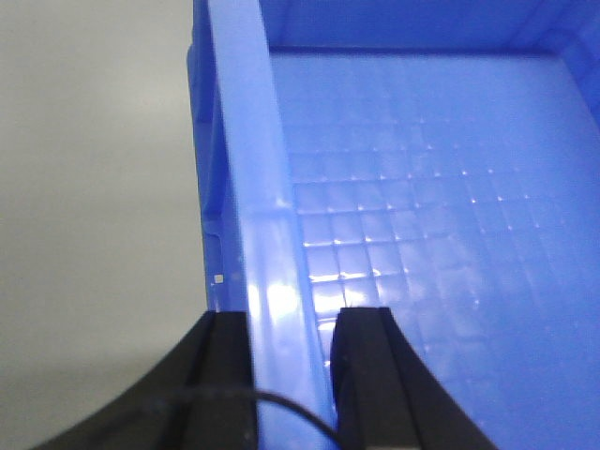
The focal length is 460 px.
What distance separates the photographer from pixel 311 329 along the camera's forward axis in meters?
0.110

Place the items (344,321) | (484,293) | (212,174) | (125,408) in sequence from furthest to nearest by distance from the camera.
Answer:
(484,293)
(212,174)
(344,321)
(125,408)

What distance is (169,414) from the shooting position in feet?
0.231

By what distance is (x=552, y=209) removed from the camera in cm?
33.1

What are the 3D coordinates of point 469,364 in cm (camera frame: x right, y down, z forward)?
(10.4, 9.3, 27.1)

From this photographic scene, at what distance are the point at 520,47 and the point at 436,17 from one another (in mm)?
91

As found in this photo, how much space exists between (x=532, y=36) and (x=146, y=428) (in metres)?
0.404

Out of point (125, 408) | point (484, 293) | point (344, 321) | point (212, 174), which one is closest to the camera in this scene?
point (125, 408)

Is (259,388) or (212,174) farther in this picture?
(212,174)

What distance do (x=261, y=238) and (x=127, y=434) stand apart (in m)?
0.064

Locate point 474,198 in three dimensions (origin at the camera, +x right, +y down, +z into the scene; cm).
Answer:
(12.8, -0.4, 32.3)

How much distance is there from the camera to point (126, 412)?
0.070m

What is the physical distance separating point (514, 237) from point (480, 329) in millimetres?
72

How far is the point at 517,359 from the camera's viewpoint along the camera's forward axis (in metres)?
0.278

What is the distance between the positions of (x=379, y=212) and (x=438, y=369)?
0.327ft

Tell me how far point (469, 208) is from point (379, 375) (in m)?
0.260

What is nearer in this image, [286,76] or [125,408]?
[125,408]

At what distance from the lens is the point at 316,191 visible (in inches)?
11.85

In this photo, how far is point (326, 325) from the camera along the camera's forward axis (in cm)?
26.2

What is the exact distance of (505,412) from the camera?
0.866 feet

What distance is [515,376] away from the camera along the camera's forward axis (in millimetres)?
274

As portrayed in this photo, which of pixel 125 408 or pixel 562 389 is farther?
pixel 562 389

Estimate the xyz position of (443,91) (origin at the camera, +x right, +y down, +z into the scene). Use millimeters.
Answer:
(118, -86, 355)
